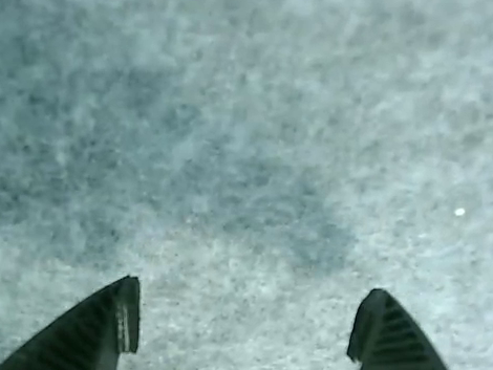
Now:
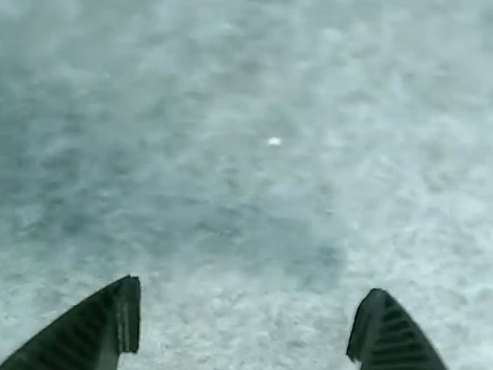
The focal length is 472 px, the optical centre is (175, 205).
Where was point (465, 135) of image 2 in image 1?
out of view
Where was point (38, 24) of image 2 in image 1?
[313, 32]
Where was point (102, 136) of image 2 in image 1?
[309, 155]
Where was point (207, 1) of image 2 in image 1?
[475, 71]
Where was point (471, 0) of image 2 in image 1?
out of view
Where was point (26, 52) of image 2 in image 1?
[286, 53]
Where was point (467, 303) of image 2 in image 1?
out of view
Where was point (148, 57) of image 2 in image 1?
[395, 99]
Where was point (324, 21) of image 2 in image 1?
out of view
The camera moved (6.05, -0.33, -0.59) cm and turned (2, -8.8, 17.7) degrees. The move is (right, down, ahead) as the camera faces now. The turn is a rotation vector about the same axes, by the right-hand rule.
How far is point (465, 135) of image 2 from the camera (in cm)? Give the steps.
In image 1: out of view, so can't triangulate
Depth ≈ 10.8 cm
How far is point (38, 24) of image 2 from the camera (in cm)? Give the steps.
In image 1: (313, 32)
Lens distortion: small
With the camera's turn undone = (313, 32) rotated by (-2, 8.8, -17.7) degrees = (332, -4)
Disparity in x = 332 - 38 = 294 px
Pixels from centre = 332 - 175 = 157 px
Depth = (focal length * move right - pixels from centre * move ahead) / disparity = (472 * 6.05 - 157 * (-0.59)) / 294 = (2855.6 - (-92.63)) / 294 = 2948.23 / 294 = 10.0 cm
